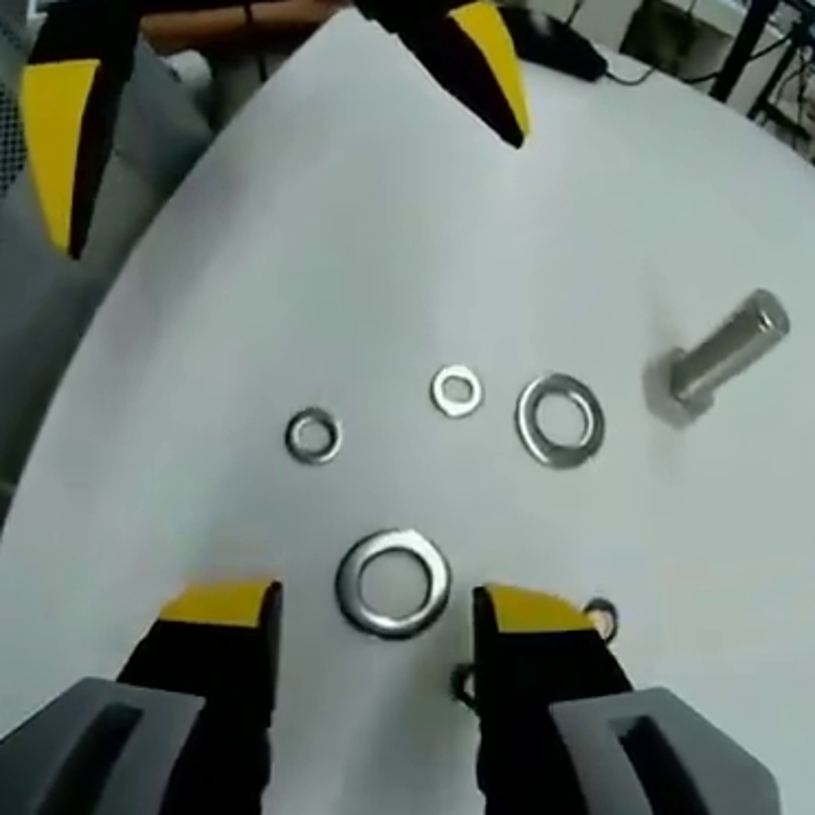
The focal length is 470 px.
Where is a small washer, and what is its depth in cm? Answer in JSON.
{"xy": [313, 418], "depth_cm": 15.6}
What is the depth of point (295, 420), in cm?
15.6
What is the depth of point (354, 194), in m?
0.20
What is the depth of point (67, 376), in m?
0.16
